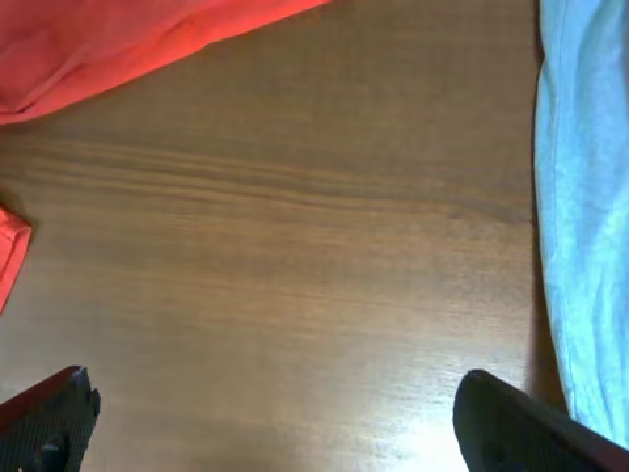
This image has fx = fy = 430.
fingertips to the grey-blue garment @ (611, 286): 0.327 metres
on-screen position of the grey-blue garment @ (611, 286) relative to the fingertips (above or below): above
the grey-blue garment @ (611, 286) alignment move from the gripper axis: right 0.246 metres, down 0.091 metres
